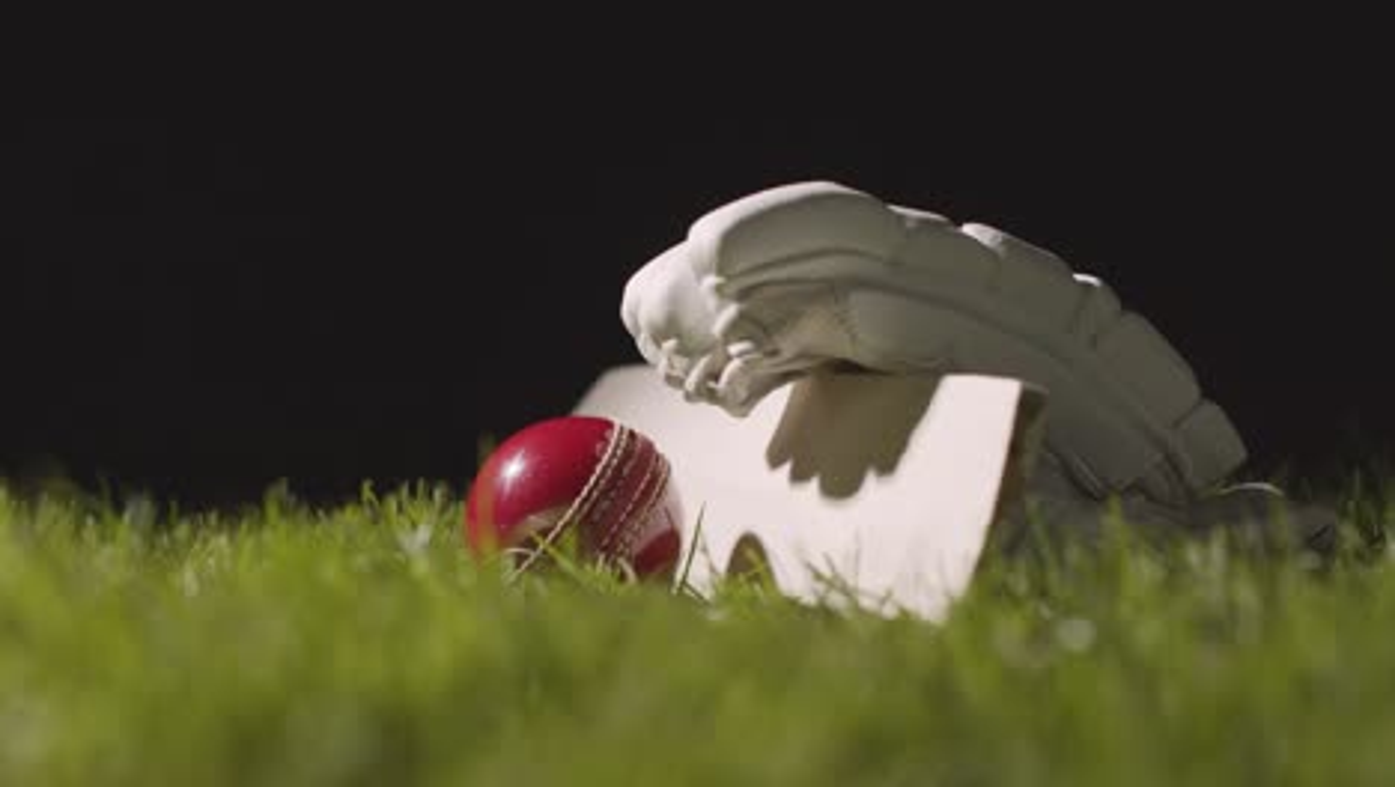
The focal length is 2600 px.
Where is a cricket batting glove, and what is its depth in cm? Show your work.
Location: (928, 320)
Edge pixels: (654, 260), (1232, 427)
Size in pixels = √((1232 − 654)² + (427 − 260)²) = 602 px
Physical size ≈ 20.1 cm
Depth = focal length × physical size / size in pixels = 2600 × 20.1 / 602 = 86.8 cm
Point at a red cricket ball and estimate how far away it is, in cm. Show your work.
Location: (576, 496)
Edge pixels: (472, 484), (678, 505)
Size in pixels = √((678 − 472)² + (505 − 484)²) = 207 px
Physical size ≈ 7.3 cm
Depth = focal length × physical size / size in pixels = 2600 × 7.3 / 207 = 91.7 cm
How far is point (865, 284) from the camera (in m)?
0.858
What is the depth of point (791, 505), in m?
0.893
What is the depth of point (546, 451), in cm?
93.1
